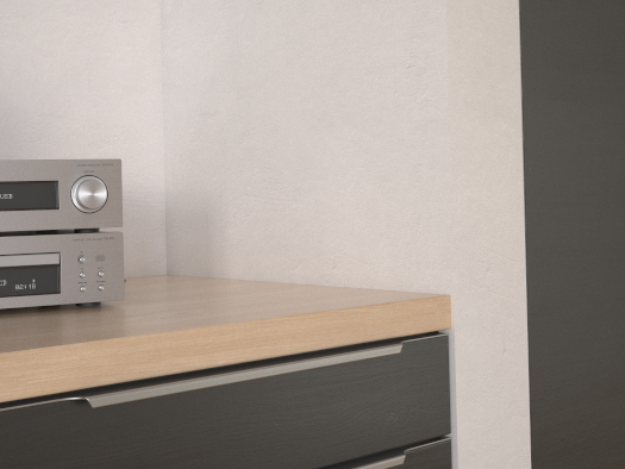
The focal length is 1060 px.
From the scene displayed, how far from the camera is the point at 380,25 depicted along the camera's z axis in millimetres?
1366

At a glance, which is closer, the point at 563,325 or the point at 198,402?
the point at 198,402

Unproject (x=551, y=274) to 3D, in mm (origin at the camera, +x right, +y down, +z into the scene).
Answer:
(325, 54, 1449)

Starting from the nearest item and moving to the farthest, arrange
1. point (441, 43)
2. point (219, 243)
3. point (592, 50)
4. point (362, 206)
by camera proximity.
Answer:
point (441, 43)
point (362, 206)
point (592, 50)
point (219, 243)

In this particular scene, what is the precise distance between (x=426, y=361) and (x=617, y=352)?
0.42 meters

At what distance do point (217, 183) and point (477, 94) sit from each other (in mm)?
475

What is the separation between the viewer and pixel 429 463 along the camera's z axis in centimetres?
128

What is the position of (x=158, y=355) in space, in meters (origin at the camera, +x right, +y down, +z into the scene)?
(-0.15, 0.11, 1.01)

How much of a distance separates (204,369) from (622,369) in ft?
2.48

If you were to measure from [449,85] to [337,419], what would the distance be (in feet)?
1.40

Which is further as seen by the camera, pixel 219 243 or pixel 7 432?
pixel 219 243

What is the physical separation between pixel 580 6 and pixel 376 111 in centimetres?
36

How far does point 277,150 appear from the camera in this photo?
4.99 feet

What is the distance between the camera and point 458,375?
51.5 inches

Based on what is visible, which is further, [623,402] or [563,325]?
[623,402]

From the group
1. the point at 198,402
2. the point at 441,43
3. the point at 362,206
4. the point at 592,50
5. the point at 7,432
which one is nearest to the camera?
the point at 7,432

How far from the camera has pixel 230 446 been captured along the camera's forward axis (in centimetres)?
107

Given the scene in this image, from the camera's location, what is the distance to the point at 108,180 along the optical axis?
1.24 meters

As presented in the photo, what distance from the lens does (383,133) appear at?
4.50 ft

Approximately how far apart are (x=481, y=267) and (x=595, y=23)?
0.44m

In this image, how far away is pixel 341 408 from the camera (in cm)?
118

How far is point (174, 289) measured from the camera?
4.77 feet

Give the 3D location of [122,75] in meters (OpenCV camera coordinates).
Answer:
(-0.30, -0.25, 1.67)
